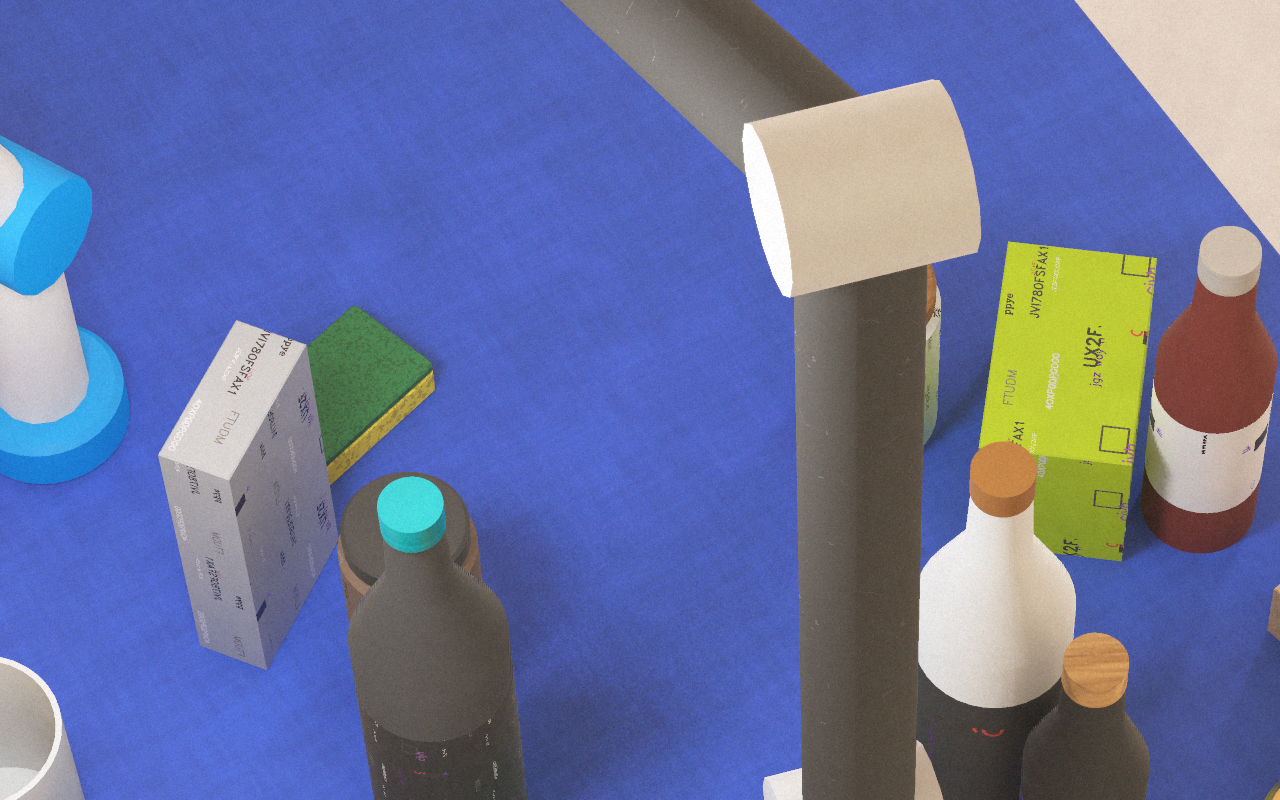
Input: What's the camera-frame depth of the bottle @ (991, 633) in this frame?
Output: 2.14 m
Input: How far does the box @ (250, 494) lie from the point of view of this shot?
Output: 2.26 m
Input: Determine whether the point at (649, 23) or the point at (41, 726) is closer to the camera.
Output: the point at (649, 23)
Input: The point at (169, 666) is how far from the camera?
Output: 2.38 m
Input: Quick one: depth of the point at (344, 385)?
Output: 2.44 m
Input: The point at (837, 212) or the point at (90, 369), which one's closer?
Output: the point at (837, 212)
